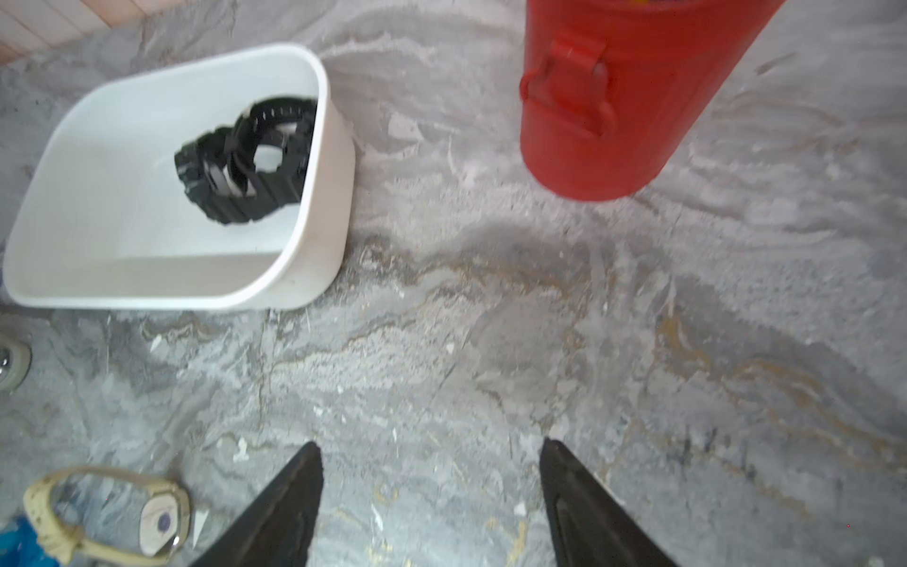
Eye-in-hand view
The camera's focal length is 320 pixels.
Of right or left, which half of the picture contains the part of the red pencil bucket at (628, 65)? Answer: Right.
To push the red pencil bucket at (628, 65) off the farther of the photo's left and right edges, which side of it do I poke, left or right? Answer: Right.
